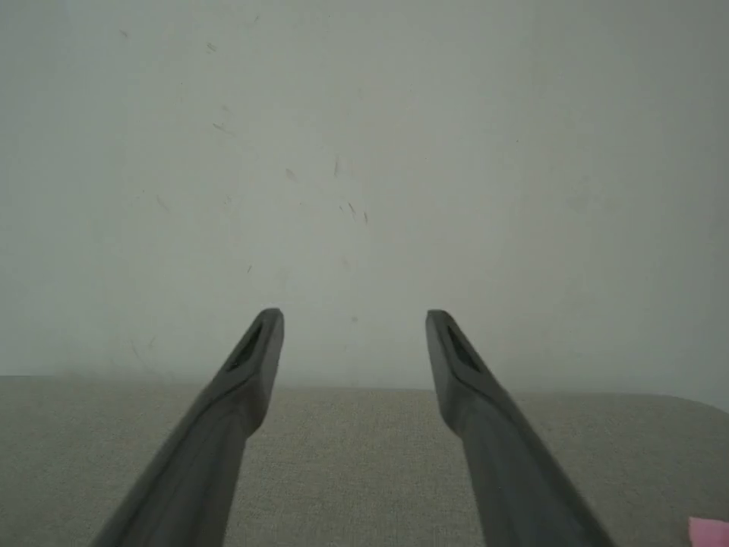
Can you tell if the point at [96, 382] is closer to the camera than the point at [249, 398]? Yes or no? no
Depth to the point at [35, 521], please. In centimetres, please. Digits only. 27
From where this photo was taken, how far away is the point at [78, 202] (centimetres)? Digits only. 53
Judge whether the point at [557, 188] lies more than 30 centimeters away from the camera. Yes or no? yes
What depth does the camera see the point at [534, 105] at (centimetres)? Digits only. 42
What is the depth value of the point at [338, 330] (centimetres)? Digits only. 57
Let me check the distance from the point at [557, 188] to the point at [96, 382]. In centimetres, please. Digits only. 64
